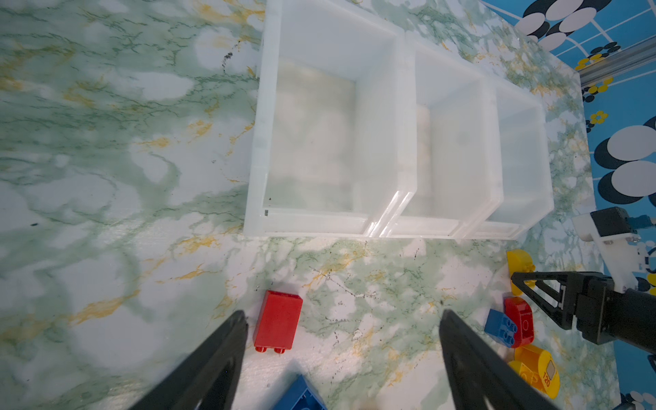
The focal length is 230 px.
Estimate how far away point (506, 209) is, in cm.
33.7
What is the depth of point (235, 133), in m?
0.212
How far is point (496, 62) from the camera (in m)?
0.421
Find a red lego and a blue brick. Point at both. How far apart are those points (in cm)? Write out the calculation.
Red lego: pixel (281, 305), depth: about 19.8 cm
Blue brick: pixel (500, 326), depth: about 31.3 cm
Gap across the image: about 28.0 cm
Depth gap = 31.3 - 19.8 = 11.5 cm
Total distance = sqrt(gap across the image^2 + depth gap^2) = sqrt(28.0^2 + 11.5^2) = 30.3 cm
